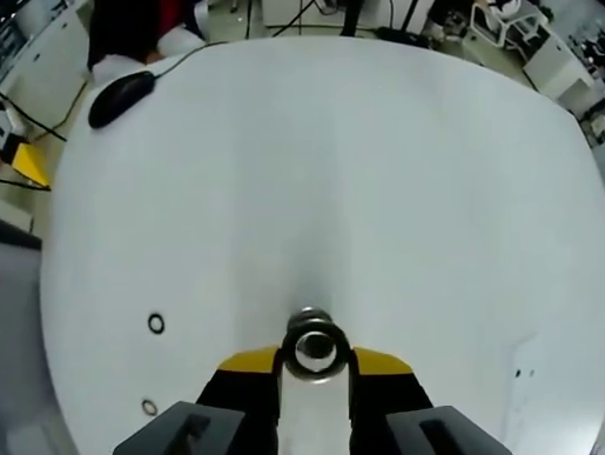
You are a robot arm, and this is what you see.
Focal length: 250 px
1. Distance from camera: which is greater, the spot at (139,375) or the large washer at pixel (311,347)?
the spot at (139,375)
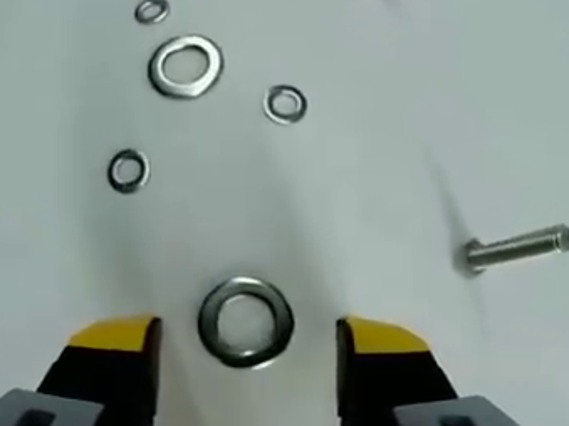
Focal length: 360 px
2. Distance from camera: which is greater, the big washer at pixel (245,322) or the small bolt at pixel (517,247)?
the big washer
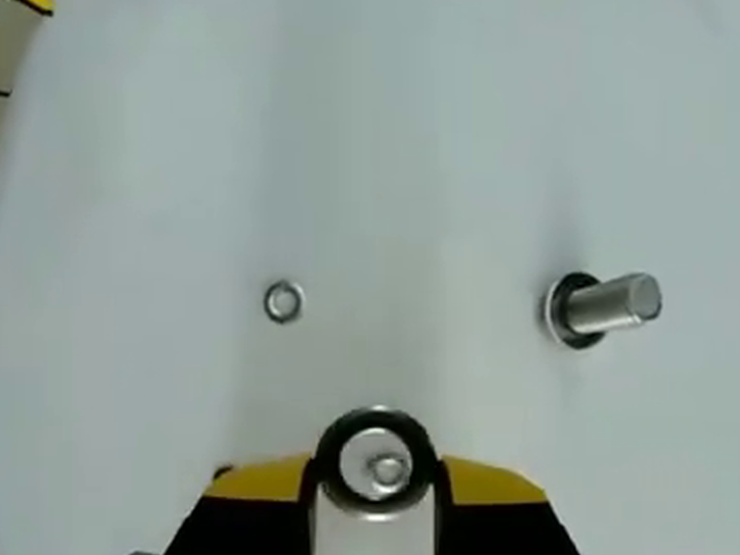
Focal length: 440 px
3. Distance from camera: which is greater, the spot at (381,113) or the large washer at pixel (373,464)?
the spot at (381,113)
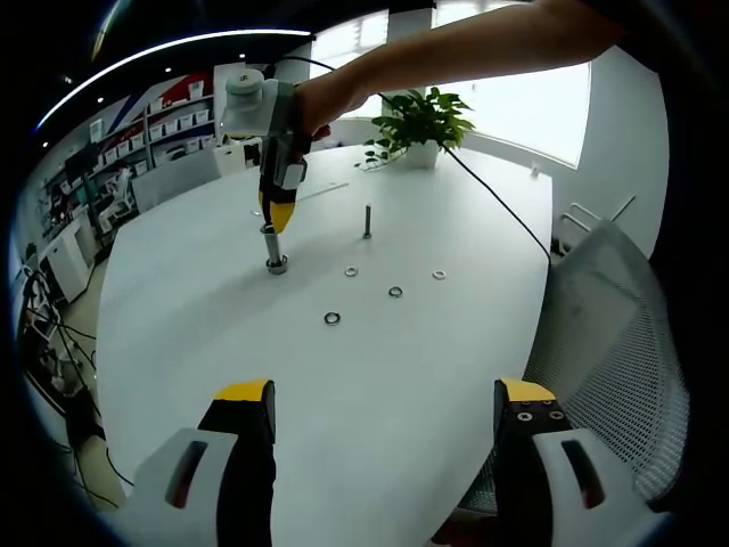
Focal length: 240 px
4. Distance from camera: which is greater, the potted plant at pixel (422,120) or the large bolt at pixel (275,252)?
the potted plant
